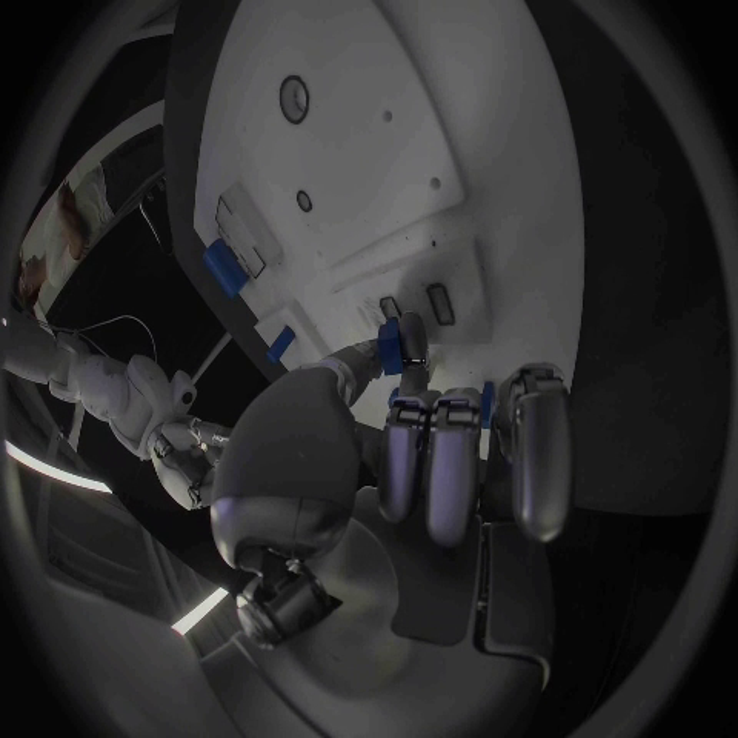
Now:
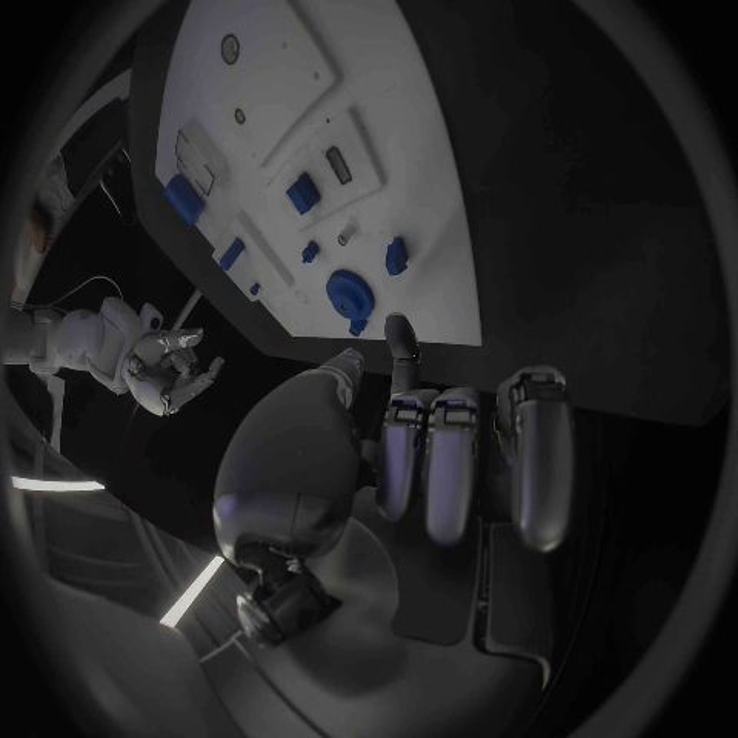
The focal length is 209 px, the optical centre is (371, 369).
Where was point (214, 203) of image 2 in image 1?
[262, 283]
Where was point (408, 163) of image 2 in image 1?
[525, 321]
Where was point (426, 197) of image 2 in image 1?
[534, 357]
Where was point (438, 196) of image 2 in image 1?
[548, 359]
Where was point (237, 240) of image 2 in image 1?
[287, 329]
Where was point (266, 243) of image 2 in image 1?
[322, 340]
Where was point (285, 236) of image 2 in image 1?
[347, 341]
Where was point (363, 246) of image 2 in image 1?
[444, 379]
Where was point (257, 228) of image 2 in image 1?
[312, 322]
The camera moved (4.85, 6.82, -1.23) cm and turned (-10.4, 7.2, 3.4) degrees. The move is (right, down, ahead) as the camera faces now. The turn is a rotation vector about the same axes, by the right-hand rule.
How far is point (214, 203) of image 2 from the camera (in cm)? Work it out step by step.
Match in image 1: (262, 283)
Lens distortion: too large to triangulate
Estimated depth ~ 20.8 cm
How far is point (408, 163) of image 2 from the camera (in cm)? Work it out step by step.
Match in image 1: (525, 321)
Lens distortion: too large to triangulate
Estimated depth ~ 11.6 cm
